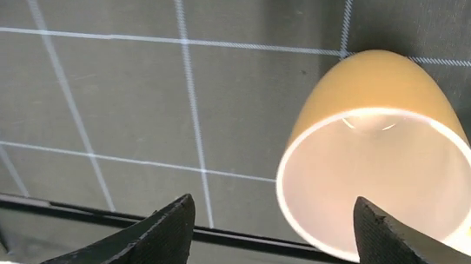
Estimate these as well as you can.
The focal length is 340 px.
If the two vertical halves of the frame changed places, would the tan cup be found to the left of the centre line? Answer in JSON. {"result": "yes"}
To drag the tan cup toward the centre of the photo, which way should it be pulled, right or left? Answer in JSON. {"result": "left"}
